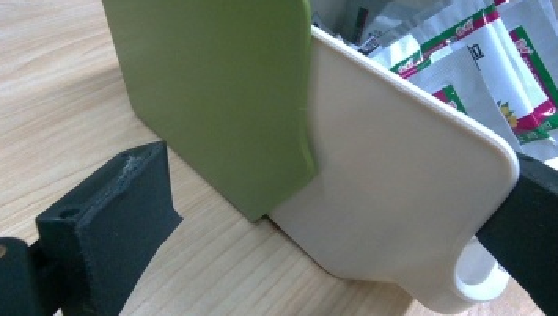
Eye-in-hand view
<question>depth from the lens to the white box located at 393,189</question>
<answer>9.3 cm.</answer>
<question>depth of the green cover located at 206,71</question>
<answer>13.8 cm.</answer>
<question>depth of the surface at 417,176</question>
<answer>8.5 cm.</answer>
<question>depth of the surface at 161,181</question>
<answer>8.7 cm.</answer>
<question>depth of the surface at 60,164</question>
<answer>20.0 cm.</answer>
